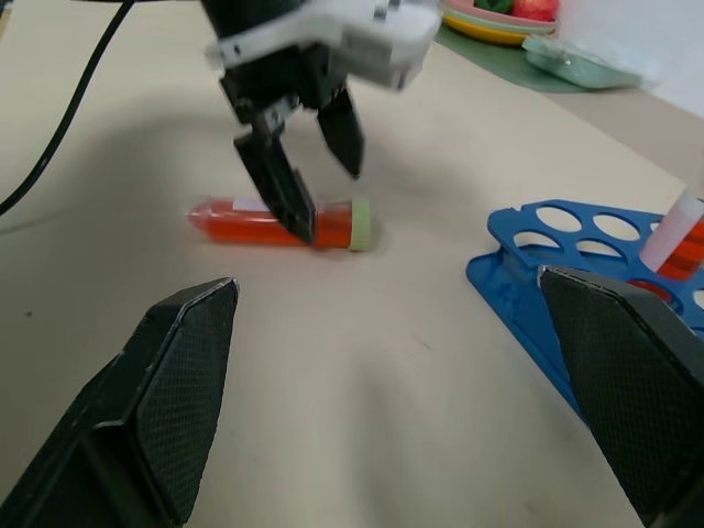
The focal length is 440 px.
(1) How far back from the lens is the point at (608, 218)? [meters] Tell me briefly.
Solution: It's 0.287m away.
(2) Please tell me the depth of the point at (422, 444) as seen from the camera. [meters] Tell me briefly.
Solution: Its depth is about 0.190m.
(3) Taking depth into account, what's the distance between the point at (334, 21) and the point at (414, 428)? [meters] Tell me briefly.
Solution: Around 0.181m.
(4) How far do you reckon the point at (328, 464) is from the point at (578, 41)? [meters] Tell me briefly.
Solution: Close to 0.731m.
(5) does the point at (414, 428) exceed 0.5m in distance from the camera
Solution: No.
(6) Which one is less deep in the scene, the point at (578, 41) or the point at (334, 21)? Tell me briefly.
Solution: I'd say the point at (334, 21).
(7) Estimate depth: the point at (328, 464). [meters] Tell me briefly.
Solution: 0.179m from the camera.
